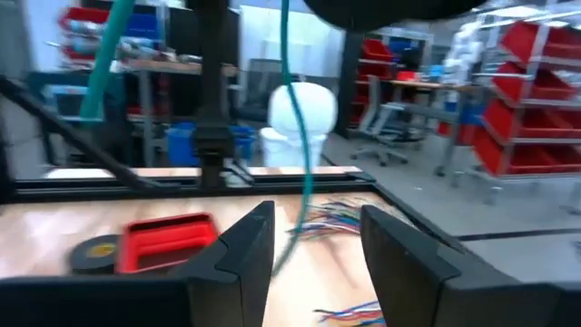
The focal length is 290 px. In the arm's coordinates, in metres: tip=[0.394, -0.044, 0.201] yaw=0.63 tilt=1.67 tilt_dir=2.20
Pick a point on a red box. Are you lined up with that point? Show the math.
Red box: at (162, 241)
Where the gripper would land, going straight down: (320, 214)
Gap right in the picture ~ -0.183 m
Gap up in the picture ~ 0.263 m, ignoring height (the point only appears below the landing spot because of the viewpoint)
Picture right, in the arm's axes = (cos(yaw), sin(yaw)) = (cos(0.63), sin(0.63)) = (0.808, 0.589)
Picture up, in the arm's axes = (-sin(yaw), cos(yaw)) = (-0.589, 0.808)
Move = gap right * picture right + gap up * picture up = -0.183 * (0.808, 0.589) + 0.263 * (-0.589, 0.808) = (-0.303, 0.105) m
New position = tip + move = (0.394, -0.044) + (-0.303, 0.105) = (0.091, 0.061) m
Distance to move = sqrt((-0.303)**2 + 0.105**2) = 0.321 m
Lined up (within 0.02 m)? 0.321 >= 0.02, so no
